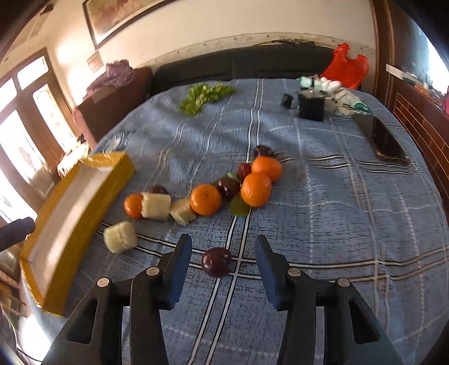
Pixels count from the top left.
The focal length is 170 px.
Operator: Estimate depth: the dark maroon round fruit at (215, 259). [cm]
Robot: 14.4 cm, roughly.
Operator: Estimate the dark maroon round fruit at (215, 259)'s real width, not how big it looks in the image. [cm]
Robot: Somewhere near 2.4 cm.
